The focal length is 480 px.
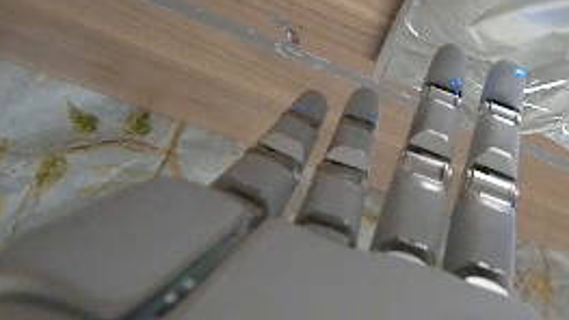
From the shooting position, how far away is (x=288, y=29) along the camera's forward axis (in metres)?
0.30

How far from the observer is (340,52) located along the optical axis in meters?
0.30

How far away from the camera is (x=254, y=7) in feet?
0.97

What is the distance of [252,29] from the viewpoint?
12.59 inches

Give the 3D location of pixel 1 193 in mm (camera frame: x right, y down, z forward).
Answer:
(-246, 27, 555)

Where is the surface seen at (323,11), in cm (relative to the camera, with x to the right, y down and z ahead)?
(2.2, -7.5, 26.8)

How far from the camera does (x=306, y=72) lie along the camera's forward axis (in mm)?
350

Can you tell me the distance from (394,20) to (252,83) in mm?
177

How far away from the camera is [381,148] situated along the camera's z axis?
43.7 centimetres

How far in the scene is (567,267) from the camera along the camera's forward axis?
0.58 meters

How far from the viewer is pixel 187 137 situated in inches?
22.68

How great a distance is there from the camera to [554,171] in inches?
13.83

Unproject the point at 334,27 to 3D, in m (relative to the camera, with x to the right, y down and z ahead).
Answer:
(0.029, -0.071, 0.279)
